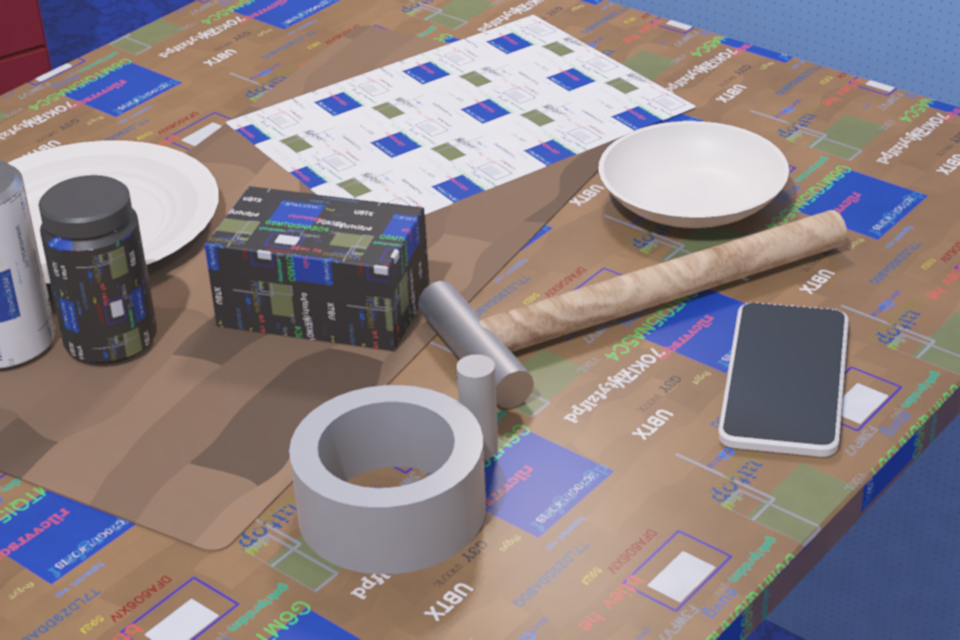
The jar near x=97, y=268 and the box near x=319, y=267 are 0.4 ft apart.
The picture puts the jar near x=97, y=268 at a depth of 3.6 ft.
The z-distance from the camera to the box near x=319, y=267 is 3.7 ft.
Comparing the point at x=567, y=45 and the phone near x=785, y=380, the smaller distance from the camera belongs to the phone near x=785, y=380.
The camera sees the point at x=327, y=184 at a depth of 4.3 ft.
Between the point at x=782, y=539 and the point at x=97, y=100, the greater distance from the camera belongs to the point at x=97, y=100.
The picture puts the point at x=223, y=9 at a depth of 5.2 ft.
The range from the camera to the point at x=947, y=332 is 3.8 ft.
